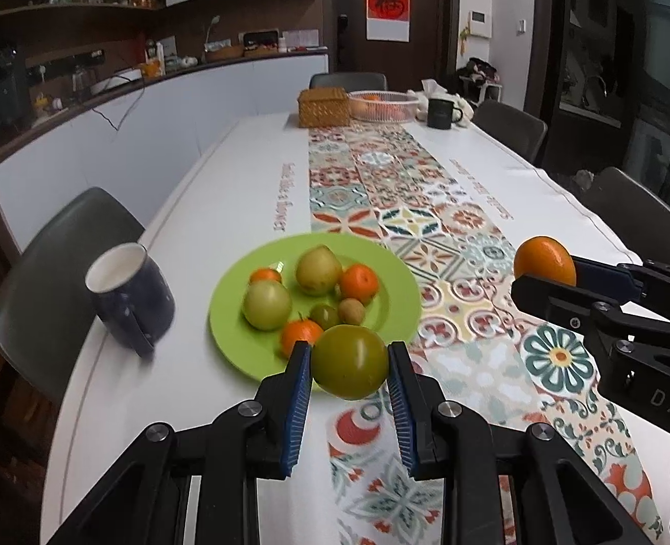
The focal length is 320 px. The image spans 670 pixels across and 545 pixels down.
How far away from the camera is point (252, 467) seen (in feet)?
0.217

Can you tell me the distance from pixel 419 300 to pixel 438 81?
2461 millimetres

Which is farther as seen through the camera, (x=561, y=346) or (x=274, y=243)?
(x=274, y=243)

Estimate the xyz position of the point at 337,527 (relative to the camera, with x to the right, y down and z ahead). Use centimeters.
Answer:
(-0.1, 18.1, 16.9)

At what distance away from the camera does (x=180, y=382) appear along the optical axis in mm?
264

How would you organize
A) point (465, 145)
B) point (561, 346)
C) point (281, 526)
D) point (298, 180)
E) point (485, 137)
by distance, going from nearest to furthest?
point (281, 526) → point (561, 346) → point (298, 180) → point (465, 145) → point (485, 137)

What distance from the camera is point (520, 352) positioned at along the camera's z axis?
27.3cm

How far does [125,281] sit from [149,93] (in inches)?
55.41

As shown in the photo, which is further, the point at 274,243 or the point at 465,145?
the point at 465,145

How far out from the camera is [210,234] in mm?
458

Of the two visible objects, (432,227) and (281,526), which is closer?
(281,526)

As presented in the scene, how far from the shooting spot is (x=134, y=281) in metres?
0.258

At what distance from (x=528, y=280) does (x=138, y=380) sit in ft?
1.110

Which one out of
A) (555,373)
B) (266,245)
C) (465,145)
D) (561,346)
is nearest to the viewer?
(555,373)

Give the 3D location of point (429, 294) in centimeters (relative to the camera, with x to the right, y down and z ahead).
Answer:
(10.7, 2.5, 34.5)

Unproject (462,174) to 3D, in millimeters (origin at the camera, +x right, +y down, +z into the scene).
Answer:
(272, -211, 611)

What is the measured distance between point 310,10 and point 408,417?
2.356m

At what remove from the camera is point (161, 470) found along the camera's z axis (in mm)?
54

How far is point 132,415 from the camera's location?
23.1 cm

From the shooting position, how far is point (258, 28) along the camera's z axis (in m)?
1.623

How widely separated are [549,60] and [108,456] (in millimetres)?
2398

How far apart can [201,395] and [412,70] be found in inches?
101.82

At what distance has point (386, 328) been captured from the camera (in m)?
0.293
